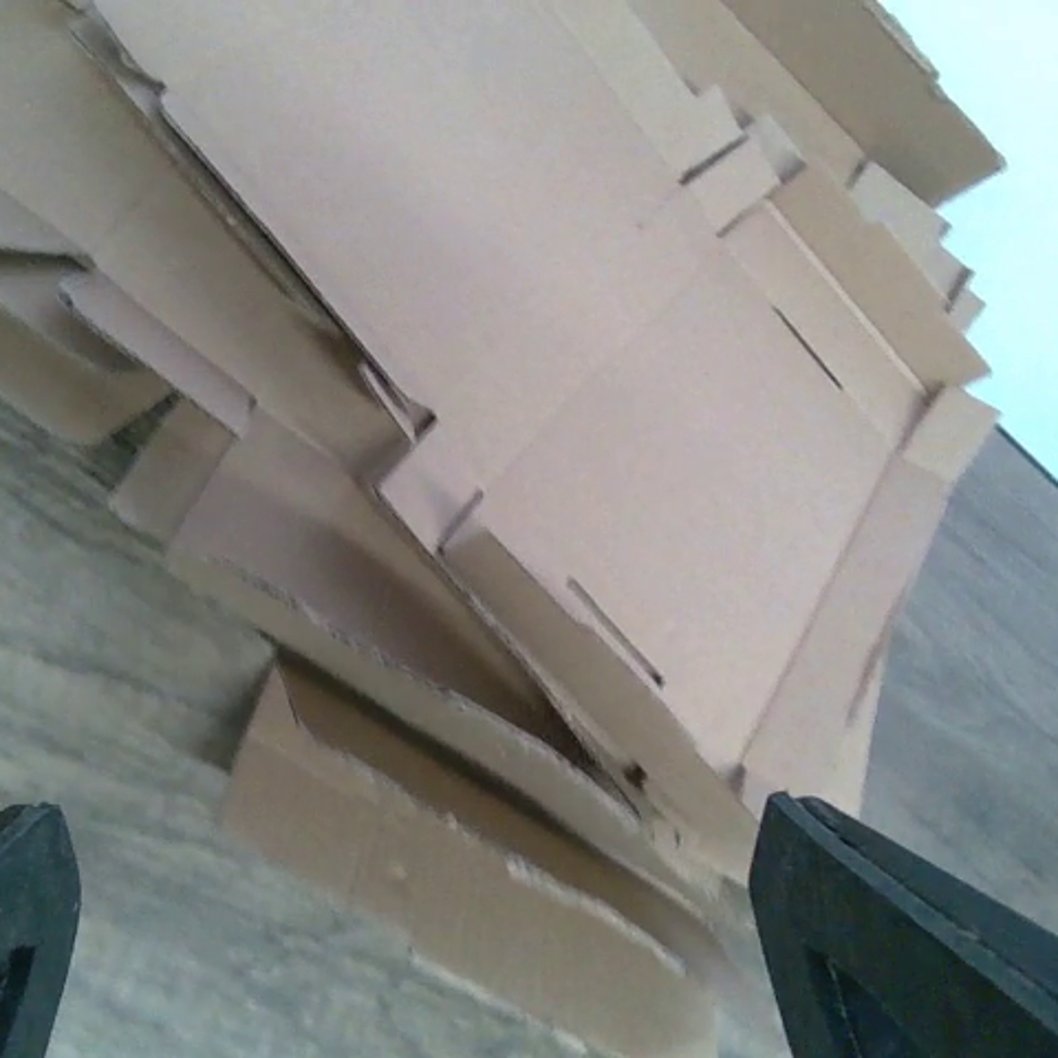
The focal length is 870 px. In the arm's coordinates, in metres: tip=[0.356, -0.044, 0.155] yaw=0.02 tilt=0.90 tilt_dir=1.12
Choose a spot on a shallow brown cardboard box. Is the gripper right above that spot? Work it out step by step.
Shallow brown cardboard box: pixel (340, 799)
Where the gripper would land: (127, 847)
Offset right in the picture ≈ 0.050 m
Offset up in the picture ≈ 0.011 m
Picture right, in the arm's axes = (cos(yaw), sin(yaw)) = (cos(0.02), sin(0.02)) = (1.000, 0.020)
Picture up, in the arm's axes = (-sin(yaw), cos(yaw)) = (-0.020, 1.000)
Move = offset right × picture right + offset up × picture up = 0.050 × (1.000, 0.020) + 0.011 × (-0.020, 1.000) = (0.050, 0.012) m
Goal = tip + move = (0.356, -0.044) + (0.050, 0.012) = (0.406, -0.032) m
Length of the move = √(0.050² + 0.012²) = 0.051 m
Lined up (within 0.02 m)? 0.051 ≥ 0.02, so no
